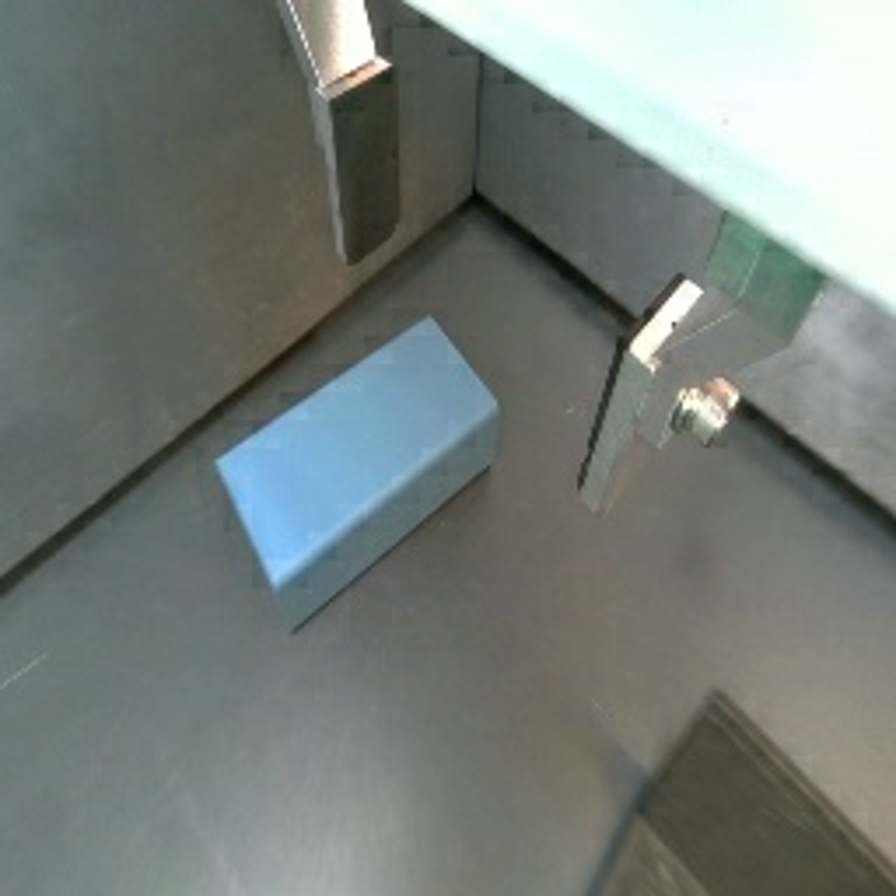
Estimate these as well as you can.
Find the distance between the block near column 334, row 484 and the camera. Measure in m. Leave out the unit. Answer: 0.201
